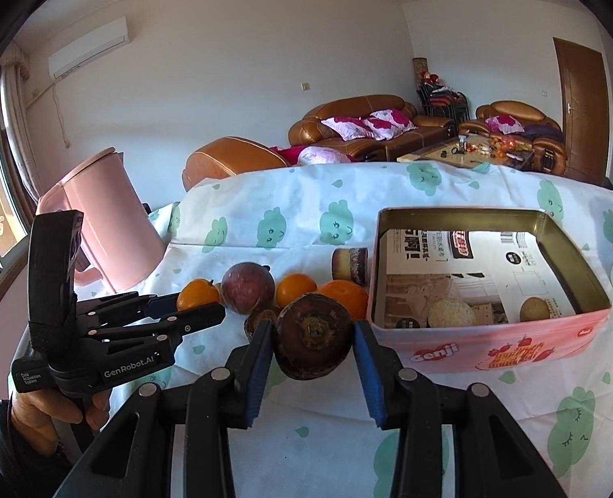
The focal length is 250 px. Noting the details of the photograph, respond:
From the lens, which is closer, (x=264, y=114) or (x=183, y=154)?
(x=183, y=154)

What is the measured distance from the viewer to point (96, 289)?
1.109 ft

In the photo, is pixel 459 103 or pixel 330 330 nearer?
pixel 330 330

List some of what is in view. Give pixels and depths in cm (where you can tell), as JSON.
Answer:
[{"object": "pink kettle", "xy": [108, 226], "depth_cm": 29.1}, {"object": "dark brown round fruit", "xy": [313, 340], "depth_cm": 10.3}, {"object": "white ball", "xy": [451, 313], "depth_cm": 13.9}, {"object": "yellow fruit", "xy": [534, 309]}, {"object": "pink tin", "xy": [491, 352], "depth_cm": 11.3}]

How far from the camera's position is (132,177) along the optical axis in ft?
5.820

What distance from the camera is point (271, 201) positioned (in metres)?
0.351

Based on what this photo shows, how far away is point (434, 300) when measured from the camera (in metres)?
0.188

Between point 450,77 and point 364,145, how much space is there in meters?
2.854

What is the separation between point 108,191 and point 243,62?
2490mm

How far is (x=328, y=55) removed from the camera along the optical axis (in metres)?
2.412

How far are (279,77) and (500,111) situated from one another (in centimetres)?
299.8

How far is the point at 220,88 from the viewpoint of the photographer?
194.8 cm

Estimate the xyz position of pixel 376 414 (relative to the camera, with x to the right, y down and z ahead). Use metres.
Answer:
(0.021, 0.050, 0.062)

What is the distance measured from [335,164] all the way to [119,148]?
2.245 m

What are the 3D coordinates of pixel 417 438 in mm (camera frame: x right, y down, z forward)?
(27, 45, 43)

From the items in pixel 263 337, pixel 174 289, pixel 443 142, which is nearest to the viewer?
pixel 263 337

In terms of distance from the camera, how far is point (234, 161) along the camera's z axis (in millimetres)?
1173

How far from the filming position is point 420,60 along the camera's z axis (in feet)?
10.183
